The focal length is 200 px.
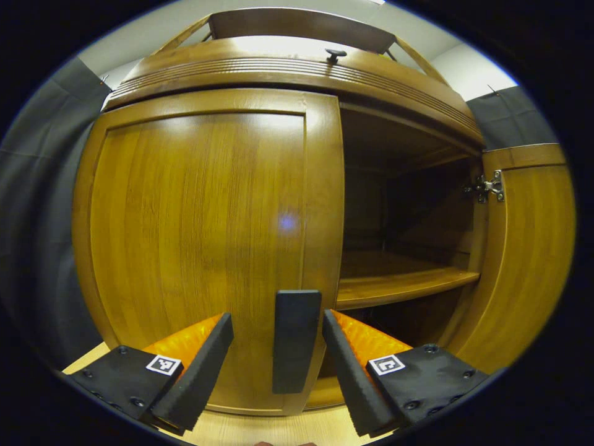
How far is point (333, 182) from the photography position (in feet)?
0.525

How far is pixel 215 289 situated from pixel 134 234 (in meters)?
0.092

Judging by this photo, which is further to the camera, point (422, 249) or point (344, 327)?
point (422, 249)

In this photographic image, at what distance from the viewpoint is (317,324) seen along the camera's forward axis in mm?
136

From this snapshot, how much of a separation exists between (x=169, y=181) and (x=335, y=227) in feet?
0.476

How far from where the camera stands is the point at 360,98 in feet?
0.554

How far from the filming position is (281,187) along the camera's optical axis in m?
0.154

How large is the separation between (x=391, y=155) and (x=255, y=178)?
29.7 centimetres

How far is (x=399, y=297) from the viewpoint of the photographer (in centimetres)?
18.3

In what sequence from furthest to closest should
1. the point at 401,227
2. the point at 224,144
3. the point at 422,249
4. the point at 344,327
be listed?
the point at 401,227
the point at 422,249
the point at 224,144
the point at 344,327

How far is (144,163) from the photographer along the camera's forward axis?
0.423 feet

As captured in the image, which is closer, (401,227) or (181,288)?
(181,288)

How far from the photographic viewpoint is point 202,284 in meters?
0.143

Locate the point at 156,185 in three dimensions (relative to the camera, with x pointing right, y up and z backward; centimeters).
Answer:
(-11.7, 3.7, -13.3)

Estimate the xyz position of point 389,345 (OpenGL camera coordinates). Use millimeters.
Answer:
(56, -79, -84)

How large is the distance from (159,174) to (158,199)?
25 mm

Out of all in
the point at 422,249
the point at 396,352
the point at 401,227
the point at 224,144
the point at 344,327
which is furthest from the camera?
the point at 401,227

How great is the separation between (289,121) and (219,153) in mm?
69

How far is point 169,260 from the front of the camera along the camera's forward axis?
13.8 cm

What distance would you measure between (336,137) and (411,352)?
18.6 centimetres

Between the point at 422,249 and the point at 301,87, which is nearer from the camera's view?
the point at 301,87

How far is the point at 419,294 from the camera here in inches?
7.31

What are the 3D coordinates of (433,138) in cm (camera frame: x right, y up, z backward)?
(19.2, 13.0, -20.1)
